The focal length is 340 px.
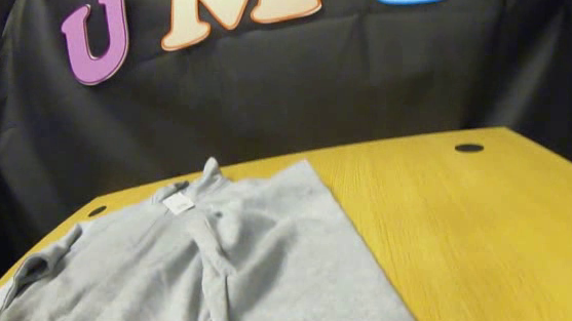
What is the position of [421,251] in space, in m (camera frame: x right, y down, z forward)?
(0.123, 0.094, 0.274)

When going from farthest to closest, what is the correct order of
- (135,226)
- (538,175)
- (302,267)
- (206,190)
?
(206,190) > (135,226) > (538,175) > (302,267)

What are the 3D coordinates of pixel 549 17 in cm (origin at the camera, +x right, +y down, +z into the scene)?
(55.2, -43.0, 52.3)

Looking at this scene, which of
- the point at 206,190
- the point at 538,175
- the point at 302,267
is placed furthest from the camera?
the point at 206,190

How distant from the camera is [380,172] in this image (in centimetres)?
51.0

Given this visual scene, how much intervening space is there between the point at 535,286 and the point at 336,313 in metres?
0.161

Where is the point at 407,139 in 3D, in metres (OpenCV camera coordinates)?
(0.254, -0.055, 0.675)

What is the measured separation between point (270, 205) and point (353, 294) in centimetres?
22.5

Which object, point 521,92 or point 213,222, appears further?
point 521,92

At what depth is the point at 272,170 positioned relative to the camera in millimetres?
693

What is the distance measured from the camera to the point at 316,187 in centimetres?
46.1

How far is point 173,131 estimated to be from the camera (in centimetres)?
81.2

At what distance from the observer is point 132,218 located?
0.569 m

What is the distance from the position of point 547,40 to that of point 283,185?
27.03 inches

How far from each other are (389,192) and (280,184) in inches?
6.14

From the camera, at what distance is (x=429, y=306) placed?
0.668ft

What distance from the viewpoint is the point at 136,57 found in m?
0.760

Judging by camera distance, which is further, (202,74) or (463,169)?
(202,74)

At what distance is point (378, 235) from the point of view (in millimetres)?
322

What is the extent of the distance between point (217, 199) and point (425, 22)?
57.7 cm

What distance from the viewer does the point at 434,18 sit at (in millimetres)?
608

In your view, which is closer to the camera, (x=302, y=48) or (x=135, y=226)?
(x=135, y=226)

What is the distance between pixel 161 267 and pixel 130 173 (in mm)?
639
